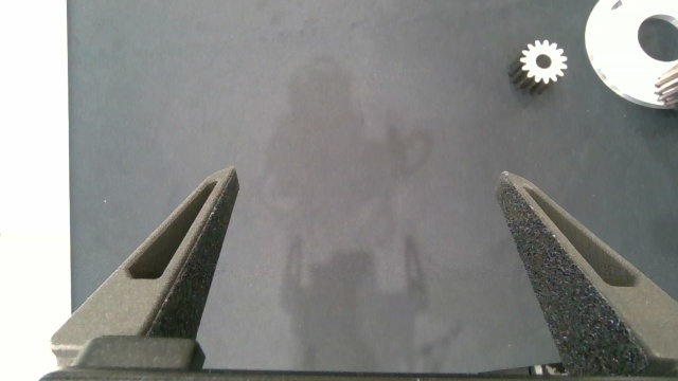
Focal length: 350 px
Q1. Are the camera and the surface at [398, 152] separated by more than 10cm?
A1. yes

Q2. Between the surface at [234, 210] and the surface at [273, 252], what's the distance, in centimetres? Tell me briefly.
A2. Roughly 5.4cm.

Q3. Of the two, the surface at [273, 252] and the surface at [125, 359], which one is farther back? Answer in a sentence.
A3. The farther one is the surface at [273, 252].

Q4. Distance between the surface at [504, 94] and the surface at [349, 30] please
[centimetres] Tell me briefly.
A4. Estimated: 16.8cm.

